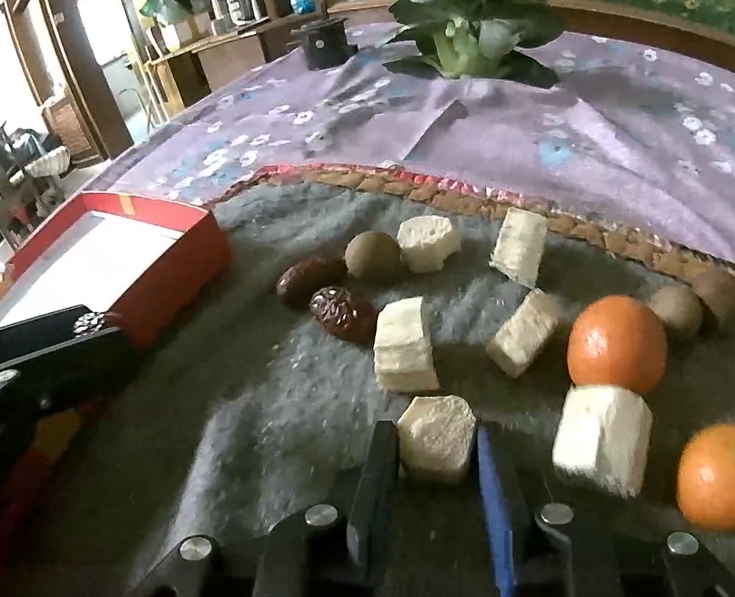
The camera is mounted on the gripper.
So how far away from us is the spot at pixel (304, 432) in this picture? Tell me briefly.
Around 0.138 meters.
Less than 0.6 meters from the camera: is that where the spot at pixel (131, 250) is? (Y/N)
Y
What distance separates the spot at pixel (131, 250) from the spot at pixel (648, 360)? Tell me briefly.
My estimate is 0.293 meters.
Distance from camera to the spot at pixel (488, 341): does it exceed 0.2 meters? (Y/N)
N
does the spot at pixel (309, 532) sit closer to the lens than the spot at pixel (552, 383) does
(Y/N)
Y
Looking at this photo, what's the depth of the spot at pixel (648, 360)? Tell me briefly.
Close to 0.100 meters.
